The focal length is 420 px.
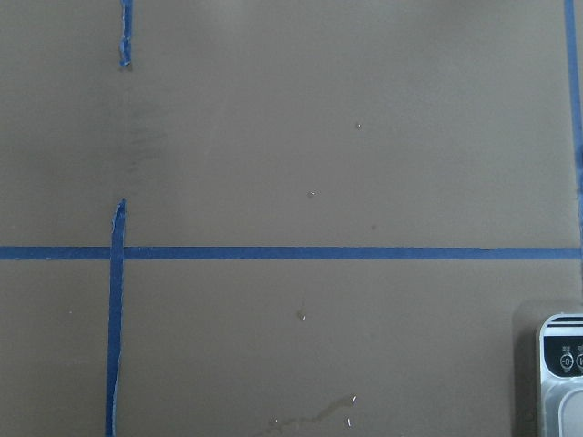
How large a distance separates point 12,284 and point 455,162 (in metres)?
0.370

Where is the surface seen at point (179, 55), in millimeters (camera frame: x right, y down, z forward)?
(-92, -136, 346)

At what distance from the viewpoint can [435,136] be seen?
369mm

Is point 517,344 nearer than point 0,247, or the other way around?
point 0,247

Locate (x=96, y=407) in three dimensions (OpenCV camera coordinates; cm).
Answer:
(-14.7, 14.0, 31.7)

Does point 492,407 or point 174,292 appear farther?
point 492,407

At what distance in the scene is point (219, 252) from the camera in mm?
338

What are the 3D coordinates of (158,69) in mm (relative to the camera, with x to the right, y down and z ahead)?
(-108, -123, 343)

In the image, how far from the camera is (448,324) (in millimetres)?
357

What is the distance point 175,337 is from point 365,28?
30.3 cm

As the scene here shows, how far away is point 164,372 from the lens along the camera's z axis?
325 mm

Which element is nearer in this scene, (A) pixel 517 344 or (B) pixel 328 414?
(B) pixel 328 414

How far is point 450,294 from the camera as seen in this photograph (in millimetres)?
359

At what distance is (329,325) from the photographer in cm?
34.4

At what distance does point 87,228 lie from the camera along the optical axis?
0.327 m

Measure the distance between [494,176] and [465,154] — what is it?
0.107 feet

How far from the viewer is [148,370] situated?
0.324 meters

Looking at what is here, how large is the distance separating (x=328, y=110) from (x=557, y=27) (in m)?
0.235

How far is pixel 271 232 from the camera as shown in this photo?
344 millimetres

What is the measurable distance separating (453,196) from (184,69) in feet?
0.820
